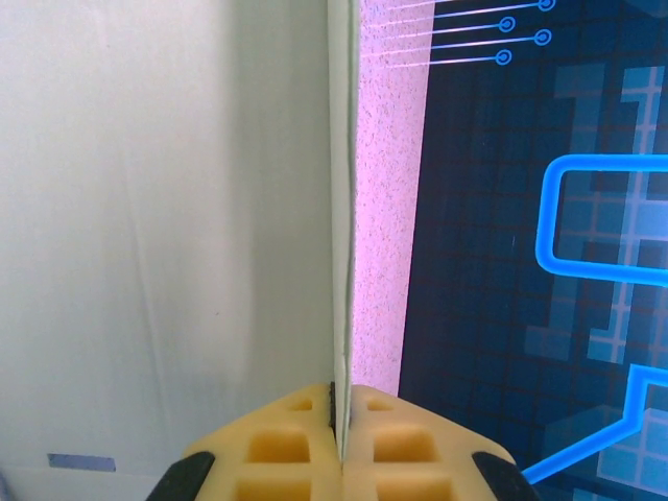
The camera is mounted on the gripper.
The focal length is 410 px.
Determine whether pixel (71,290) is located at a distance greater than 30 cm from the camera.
No.
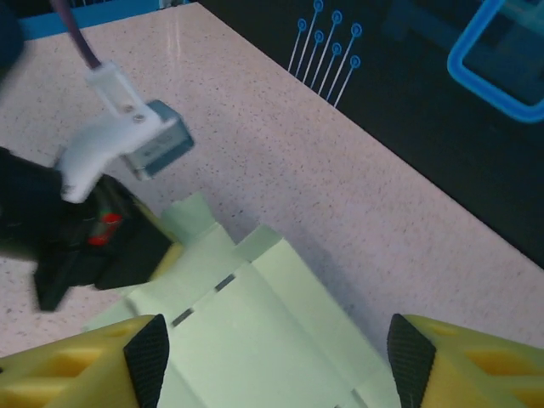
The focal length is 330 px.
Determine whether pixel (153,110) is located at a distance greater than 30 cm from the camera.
No.
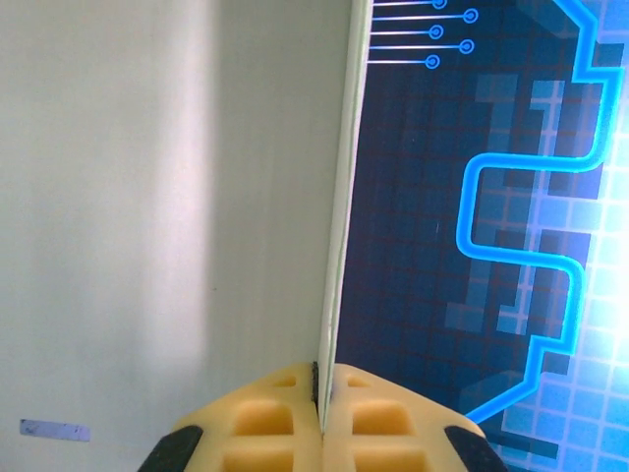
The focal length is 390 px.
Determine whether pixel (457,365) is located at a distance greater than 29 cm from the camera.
Yes.
